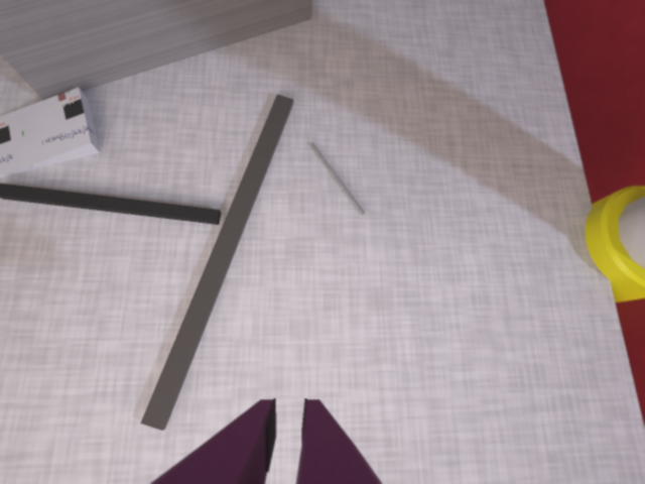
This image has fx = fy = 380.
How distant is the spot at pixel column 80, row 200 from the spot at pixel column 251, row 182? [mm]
Around 126mm
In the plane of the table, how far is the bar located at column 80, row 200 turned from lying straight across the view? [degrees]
Around 6°
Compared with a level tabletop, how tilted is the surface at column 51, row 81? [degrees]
Around 90°
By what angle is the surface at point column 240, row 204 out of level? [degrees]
Around 0°
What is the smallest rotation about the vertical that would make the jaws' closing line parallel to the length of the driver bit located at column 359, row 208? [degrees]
Around 56°
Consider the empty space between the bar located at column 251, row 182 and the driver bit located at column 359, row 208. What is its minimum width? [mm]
Around 26mm
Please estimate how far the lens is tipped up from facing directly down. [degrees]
Around 18°
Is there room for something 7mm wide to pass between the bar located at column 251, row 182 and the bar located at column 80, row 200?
No
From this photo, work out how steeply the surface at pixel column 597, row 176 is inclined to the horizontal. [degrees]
Around 90°
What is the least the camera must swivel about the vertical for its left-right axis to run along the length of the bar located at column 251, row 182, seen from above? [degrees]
Around 73°
